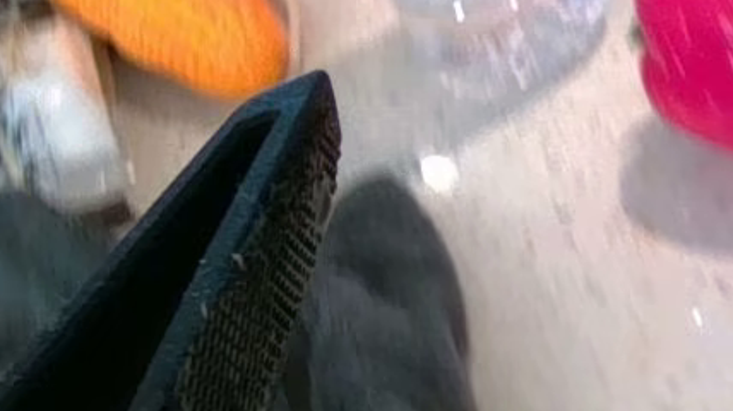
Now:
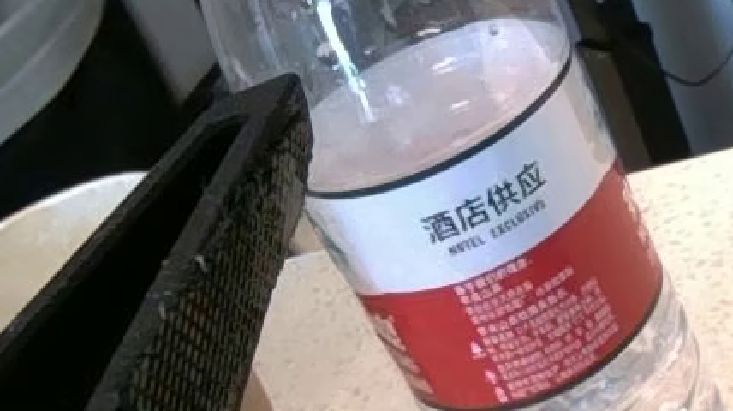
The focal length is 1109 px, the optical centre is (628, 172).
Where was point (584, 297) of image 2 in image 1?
out of view
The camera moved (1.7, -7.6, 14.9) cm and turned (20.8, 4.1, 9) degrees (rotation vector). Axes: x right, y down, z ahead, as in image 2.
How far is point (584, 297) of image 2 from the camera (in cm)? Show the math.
Match in image 1: out of view, so can't triangulate
Depth by eye ≈ 22.4 cm
